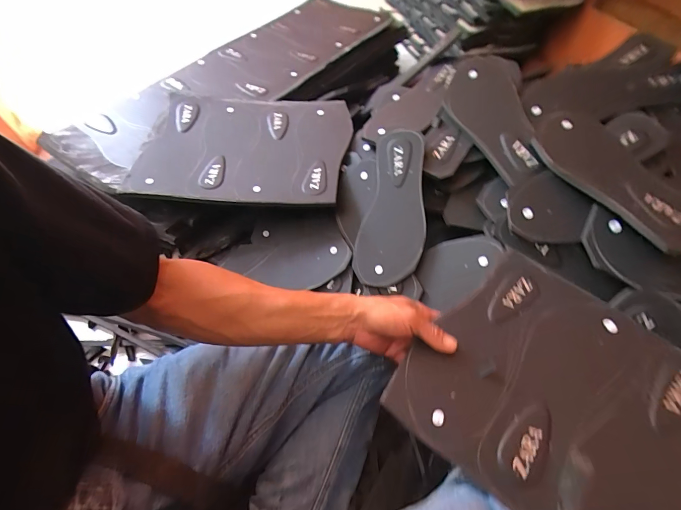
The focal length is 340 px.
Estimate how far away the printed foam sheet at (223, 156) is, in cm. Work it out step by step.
Edge pixels: (144, 146), (345, 153)
True span ≈ 35.9 cm
Span in the image = √((345 - 144)² + (153 - 146)²) = 201 px
Distance = focal length · true span / span in the image = 340 · 35.9 / 201 = 60.7 cm
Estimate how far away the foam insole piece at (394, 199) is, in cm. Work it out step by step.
Edge pixels: (415, 131), (379, 287)
True span ≈ 24.7 cm
Span in the image = √((415 - 379)² + (287 - 131)²) = 160 px
Distance = focal length · true span / span in the image = 340 · 24.7 / 160 = 52.5 cm
